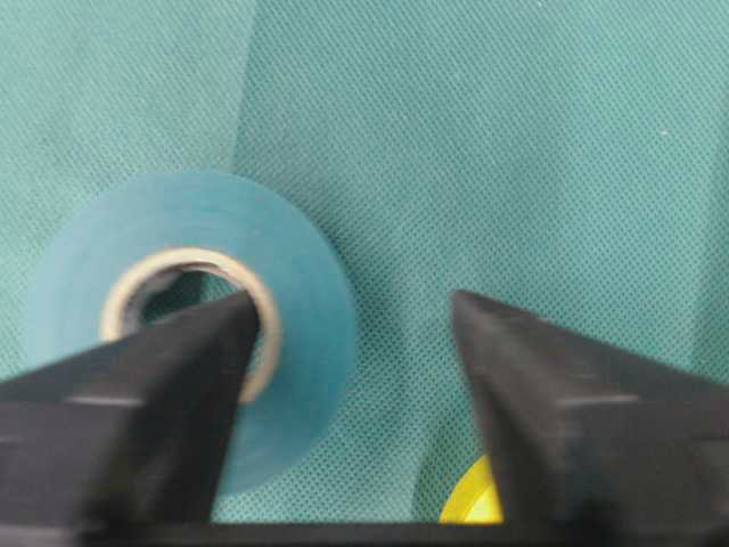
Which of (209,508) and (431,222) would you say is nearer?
(209,508)

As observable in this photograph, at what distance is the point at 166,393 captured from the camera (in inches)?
3.90

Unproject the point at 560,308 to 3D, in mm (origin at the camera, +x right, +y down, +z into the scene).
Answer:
(49, 6, 179)

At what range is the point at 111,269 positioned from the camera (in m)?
0.159

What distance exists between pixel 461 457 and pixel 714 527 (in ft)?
0.333

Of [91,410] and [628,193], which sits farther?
[628,193]

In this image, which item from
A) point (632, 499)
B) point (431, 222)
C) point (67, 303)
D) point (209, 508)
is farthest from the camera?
point (431, 222)

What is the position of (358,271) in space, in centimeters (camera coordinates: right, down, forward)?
(0.0, -0.3, 17.7)

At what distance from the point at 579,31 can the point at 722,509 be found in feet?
0.439

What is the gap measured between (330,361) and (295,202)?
41 mm

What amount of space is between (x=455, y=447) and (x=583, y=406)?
0.094 meters

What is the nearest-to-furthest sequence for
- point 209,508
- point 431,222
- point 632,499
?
point 632,499 → point 209,508 → point 431,222

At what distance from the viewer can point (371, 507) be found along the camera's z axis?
17.6 centimetres

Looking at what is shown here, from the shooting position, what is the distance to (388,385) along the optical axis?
0.581ft

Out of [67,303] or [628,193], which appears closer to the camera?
[67,303]

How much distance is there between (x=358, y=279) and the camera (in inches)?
6.98

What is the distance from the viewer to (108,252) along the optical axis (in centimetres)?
15.9

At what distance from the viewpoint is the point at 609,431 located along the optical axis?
3.18 inches

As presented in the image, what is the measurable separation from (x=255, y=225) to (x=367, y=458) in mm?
62

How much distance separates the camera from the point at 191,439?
12.3 cm

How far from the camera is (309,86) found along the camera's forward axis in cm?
17.8

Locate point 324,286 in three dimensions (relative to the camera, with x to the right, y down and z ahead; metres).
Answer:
(-0.008, 0.000, 0.160)
